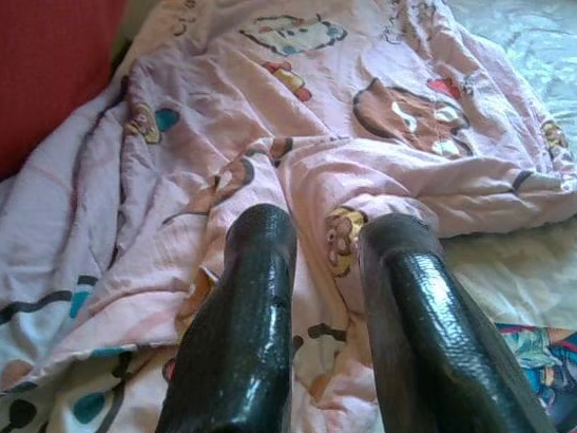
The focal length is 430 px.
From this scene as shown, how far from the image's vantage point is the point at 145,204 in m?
0.463

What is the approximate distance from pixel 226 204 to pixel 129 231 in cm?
10.4

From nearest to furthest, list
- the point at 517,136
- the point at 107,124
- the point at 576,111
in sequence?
the point at 107,124, the point at 517,136, the point at 576,111

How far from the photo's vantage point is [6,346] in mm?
310

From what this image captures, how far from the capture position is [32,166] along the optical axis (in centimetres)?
43.5

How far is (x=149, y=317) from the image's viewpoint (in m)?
0.337

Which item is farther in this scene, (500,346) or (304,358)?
(304,358)

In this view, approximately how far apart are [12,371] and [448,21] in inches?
35.41

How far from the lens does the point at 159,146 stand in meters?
0.549

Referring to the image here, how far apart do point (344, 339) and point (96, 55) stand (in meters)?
0.477

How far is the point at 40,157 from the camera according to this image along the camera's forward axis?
1.476 feet

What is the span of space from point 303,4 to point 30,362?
0.847m

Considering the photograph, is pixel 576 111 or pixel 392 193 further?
pixel 576 111

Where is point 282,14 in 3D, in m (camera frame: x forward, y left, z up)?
(0.875, 0.013, 0.422)

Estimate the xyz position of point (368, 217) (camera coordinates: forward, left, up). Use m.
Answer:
(0.369, -0.070, -0.001)

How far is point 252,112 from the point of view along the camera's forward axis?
60.3 centimetres

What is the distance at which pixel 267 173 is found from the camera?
0.459m

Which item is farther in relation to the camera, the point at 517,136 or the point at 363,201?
the point at 517,136

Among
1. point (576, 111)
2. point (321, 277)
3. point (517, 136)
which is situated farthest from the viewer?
point (576, 111)

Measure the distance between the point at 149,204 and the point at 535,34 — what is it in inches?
38.74

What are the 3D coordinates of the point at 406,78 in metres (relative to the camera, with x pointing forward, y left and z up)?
(0.733, -0.207, 0.241)

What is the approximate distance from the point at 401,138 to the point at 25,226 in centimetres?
46.0

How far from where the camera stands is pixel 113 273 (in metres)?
0.374
